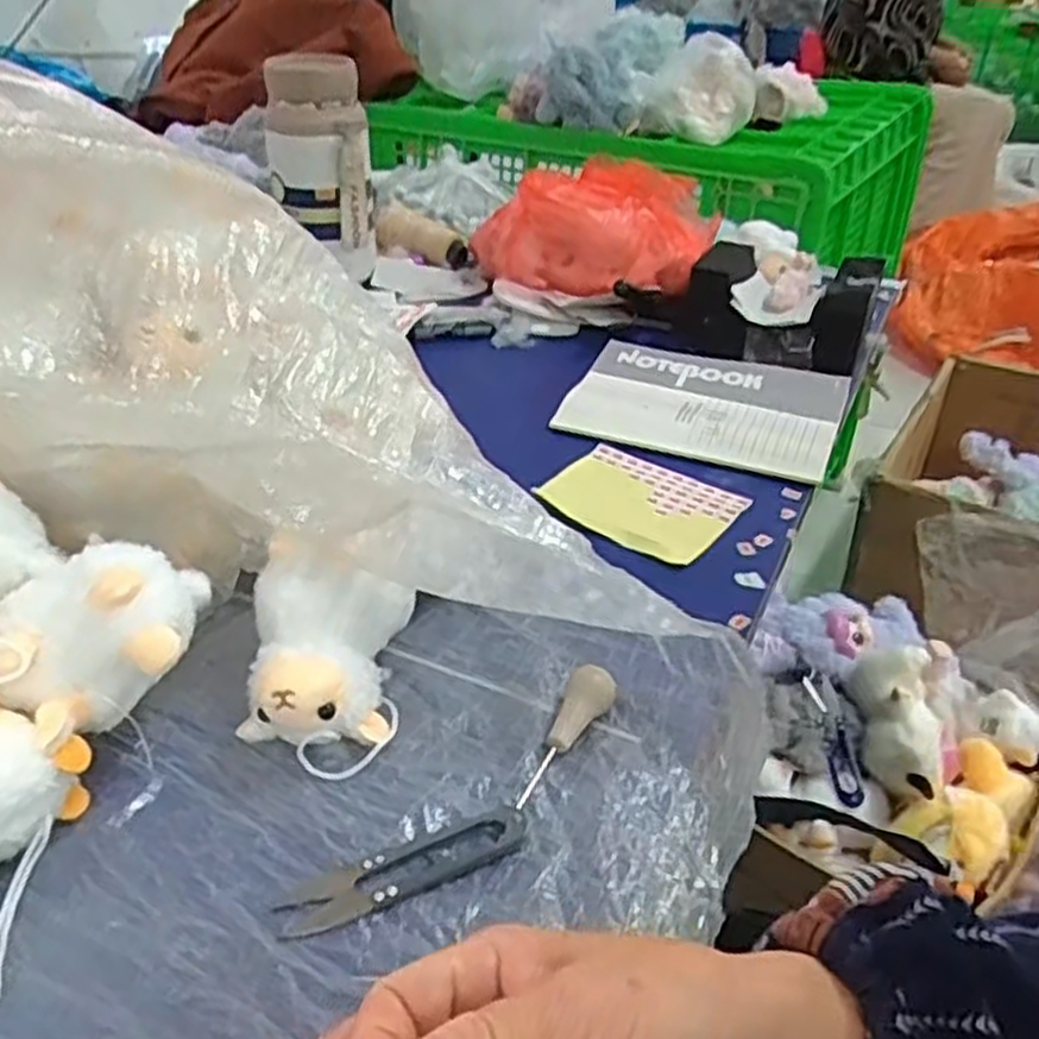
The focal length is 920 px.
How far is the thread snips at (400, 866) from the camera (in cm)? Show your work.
Endpoints: (283, 928), (526, 827)
Real size ≈ 10.6 cm
Size in the image = √((526 − 283)² + (928 − 827)²) = 263 px
Distance = focal length × real size / size in the image = 920 × 10.6 / 263 = 37.1 cm
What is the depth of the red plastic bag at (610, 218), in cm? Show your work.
Endpoints: (492, 213), (710, 248)
Real size ≈ 21.0 cm
Size in the image = √((710 − 492)² + (248 − 213)²) = 221 px
Distance = focal length × real size / size in the image = 920 × 21.0 / 221 = 87.4 cm
